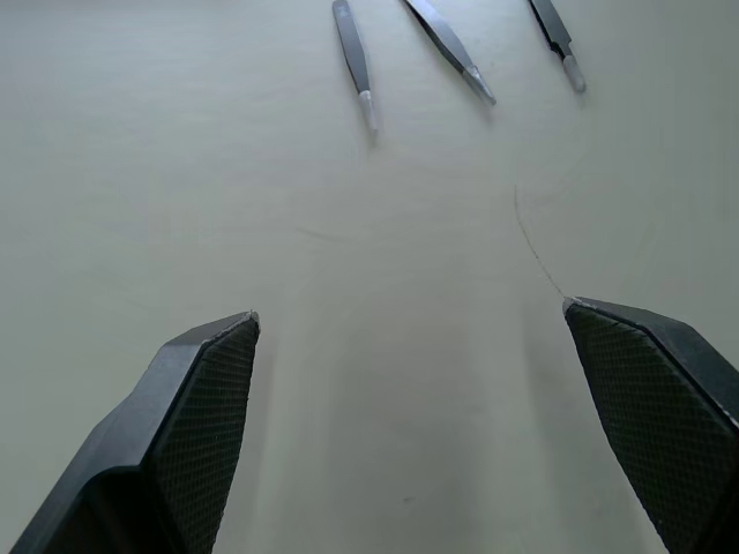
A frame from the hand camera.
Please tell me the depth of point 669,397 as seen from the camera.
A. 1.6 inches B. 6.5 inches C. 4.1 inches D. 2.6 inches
D. 2.6 inches
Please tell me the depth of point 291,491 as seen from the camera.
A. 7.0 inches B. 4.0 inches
B. 4.0 inches
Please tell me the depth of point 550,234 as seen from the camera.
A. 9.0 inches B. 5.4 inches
B. 5.4 inches
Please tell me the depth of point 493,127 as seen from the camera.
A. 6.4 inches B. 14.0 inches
A. 6.4 inches
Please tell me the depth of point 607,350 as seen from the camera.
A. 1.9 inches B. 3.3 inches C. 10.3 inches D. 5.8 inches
B. 3.3 inches
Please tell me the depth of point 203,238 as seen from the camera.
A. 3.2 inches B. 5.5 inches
B. 5.5 inches
